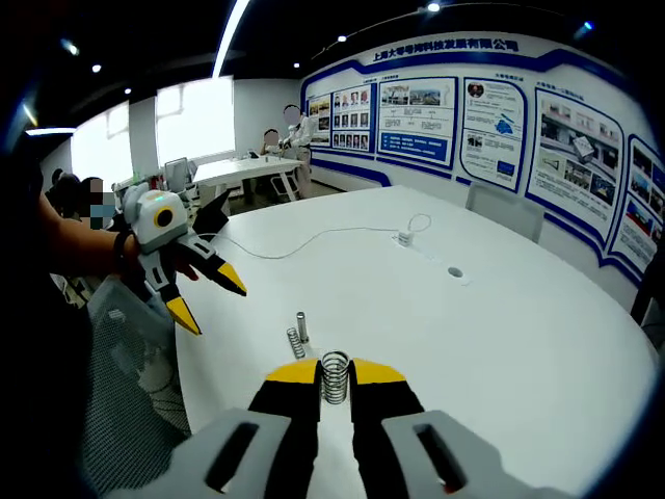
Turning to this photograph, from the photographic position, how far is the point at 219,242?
0.591 meters

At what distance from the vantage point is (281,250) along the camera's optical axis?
555 millimetres

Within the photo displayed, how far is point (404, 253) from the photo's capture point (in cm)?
55.2

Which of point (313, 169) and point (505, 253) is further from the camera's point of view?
point (313, 169)

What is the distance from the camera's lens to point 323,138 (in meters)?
3.752

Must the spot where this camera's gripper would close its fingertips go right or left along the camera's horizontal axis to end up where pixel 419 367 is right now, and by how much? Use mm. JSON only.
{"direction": "right", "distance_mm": 116}

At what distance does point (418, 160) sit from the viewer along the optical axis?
227.7 centimetres

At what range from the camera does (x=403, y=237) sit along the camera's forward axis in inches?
22.39

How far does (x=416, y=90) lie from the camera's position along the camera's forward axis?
1865 mm

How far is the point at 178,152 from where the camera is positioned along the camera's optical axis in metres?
3.102

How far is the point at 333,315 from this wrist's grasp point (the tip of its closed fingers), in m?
0.244

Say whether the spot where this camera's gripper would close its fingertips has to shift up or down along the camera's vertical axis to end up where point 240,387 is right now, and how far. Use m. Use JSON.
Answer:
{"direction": "down", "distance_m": 0.115}

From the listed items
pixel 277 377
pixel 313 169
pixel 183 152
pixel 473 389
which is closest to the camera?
pixel 277 377

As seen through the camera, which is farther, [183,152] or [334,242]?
[183,152]

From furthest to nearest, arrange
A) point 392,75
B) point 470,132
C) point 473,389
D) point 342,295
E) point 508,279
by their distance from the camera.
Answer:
point 392,75 > point 470,132 > point 508,279 > point 342,295 > point 473,389

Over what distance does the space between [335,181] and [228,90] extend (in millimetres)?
2990

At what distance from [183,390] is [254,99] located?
4.936 metres

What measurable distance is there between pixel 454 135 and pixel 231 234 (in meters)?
2.233

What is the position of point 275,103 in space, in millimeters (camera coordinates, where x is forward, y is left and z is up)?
(3720, 1290, 3277)

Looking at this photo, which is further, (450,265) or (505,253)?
(505,253)

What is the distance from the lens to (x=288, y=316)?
1.187ft

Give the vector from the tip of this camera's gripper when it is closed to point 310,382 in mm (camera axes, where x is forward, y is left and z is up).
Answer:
(-49, 14, 12)

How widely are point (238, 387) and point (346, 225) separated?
56.1cm

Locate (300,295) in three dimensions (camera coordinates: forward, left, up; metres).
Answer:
(0.408, 0.067, -0.074)

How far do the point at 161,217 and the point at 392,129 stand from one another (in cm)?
287.8

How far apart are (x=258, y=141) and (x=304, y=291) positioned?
461.4 centimetres

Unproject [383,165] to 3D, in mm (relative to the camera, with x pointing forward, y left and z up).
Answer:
(2773, -651, 1247)
